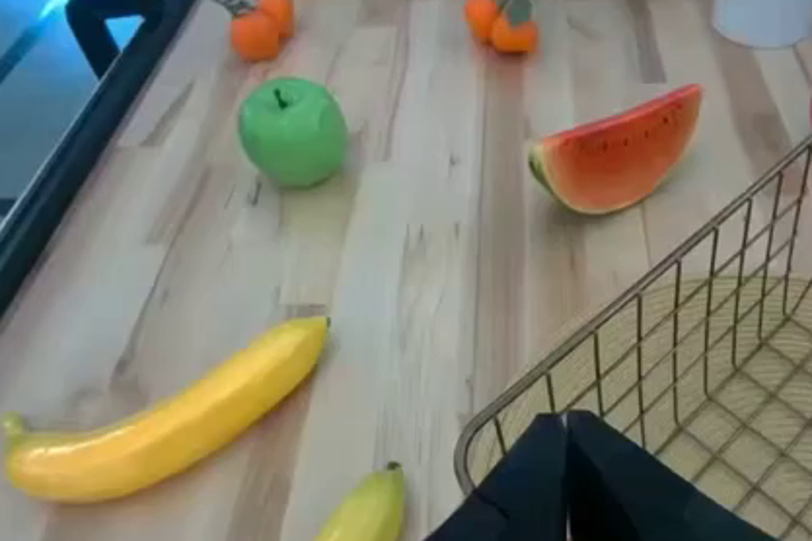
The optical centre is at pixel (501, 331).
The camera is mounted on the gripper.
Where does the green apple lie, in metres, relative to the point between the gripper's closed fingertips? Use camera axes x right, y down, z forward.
(-0.162, -0.170, 0.342)
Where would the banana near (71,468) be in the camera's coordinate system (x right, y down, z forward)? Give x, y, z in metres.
(-0.228, 0.072, 0.330)
